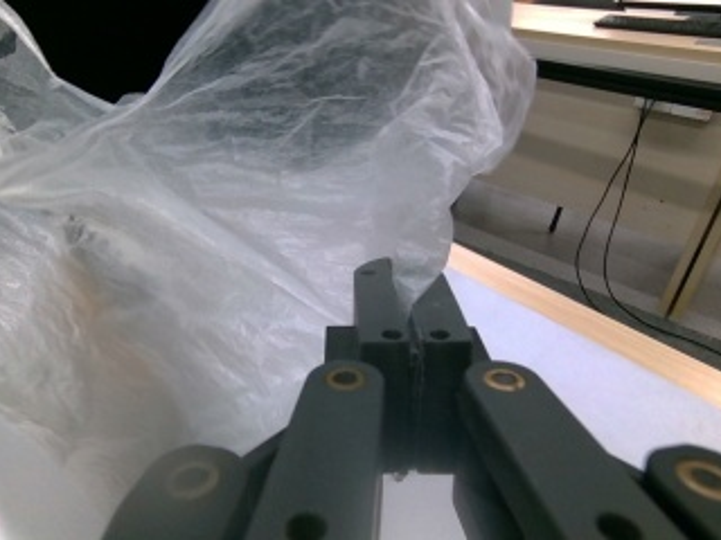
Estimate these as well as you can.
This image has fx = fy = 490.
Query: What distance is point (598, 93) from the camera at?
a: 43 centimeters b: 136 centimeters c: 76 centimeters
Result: b
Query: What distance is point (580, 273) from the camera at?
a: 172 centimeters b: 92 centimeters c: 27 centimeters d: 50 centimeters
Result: a
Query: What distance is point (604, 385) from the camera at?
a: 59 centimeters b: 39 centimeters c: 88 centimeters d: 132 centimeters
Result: b
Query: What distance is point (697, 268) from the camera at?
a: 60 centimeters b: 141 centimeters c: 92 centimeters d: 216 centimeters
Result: b
